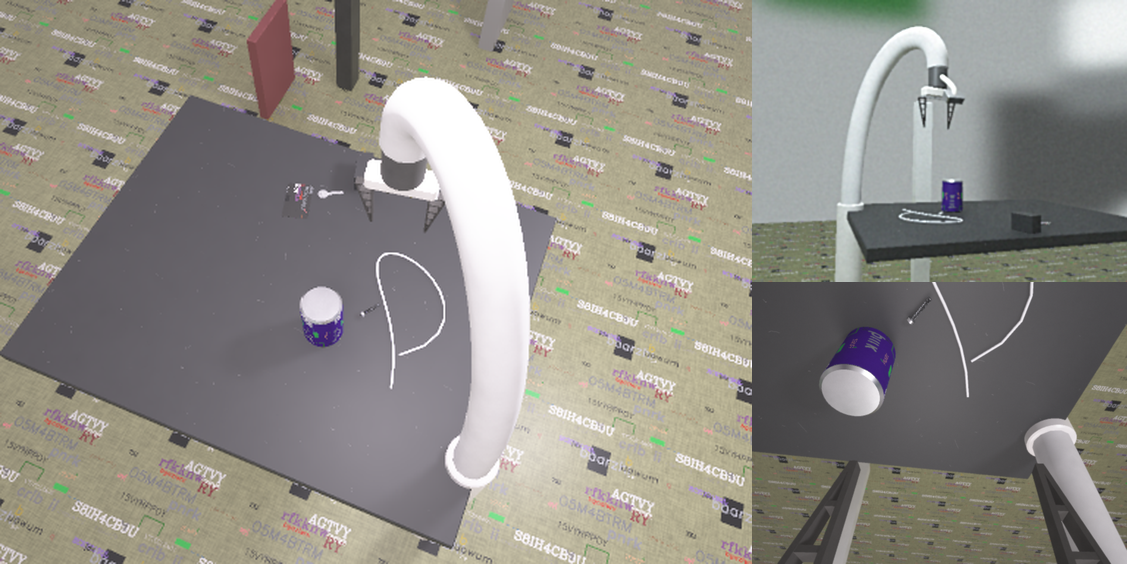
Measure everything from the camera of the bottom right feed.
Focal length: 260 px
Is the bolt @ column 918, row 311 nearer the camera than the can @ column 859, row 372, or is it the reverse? The can
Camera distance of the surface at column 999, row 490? 197.7 cm
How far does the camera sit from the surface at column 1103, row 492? 198.1 cm
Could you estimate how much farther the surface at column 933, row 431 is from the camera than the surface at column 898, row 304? 15.5 cm
